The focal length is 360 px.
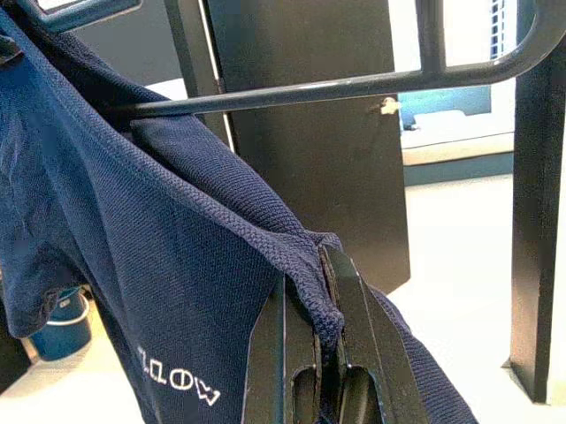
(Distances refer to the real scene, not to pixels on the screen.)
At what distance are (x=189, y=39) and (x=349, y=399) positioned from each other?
0.959 metres

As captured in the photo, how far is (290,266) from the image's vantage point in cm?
8.2

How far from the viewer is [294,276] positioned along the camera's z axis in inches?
3.15

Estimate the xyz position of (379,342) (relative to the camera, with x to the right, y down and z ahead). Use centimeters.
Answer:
(2.0, 2.7, 7.1)

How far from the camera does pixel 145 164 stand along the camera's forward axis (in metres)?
0.111

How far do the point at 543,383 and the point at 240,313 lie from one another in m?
1.078

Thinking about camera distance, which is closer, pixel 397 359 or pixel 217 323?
pixel 397 359

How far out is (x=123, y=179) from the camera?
0.421 feet

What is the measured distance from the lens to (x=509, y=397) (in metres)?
0.933

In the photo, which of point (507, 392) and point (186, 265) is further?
point (507, 392)

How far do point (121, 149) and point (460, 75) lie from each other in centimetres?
10.7

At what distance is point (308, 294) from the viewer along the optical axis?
7.5 centimetres

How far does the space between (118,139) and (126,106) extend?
3.3 cm

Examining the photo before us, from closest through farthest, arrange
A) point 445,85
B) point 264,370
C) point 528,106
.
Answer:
point 264,370 < point 445,85 < point 528,106

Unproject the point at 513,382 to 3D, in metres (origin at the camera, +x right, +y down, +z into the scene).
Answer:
(0.632, 0.481, 0.967)

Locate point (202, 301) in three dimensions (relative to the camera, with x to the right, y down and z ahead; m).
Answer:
(-0.027, 0.033, 0.122)

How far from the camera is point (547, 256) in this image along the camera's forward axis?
0.812 m

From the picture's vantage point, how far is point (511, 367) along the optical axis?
99.7 cm

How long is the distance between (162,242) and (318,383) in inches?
3.18

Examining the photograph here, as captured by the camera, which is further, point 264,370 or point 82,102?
point 82,102

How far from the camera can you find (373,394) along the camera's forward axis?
0.063m

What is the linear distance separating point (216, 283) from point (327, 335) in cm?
5.5

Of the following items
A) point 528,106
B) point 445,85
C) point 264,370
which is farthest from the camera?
point 528,106
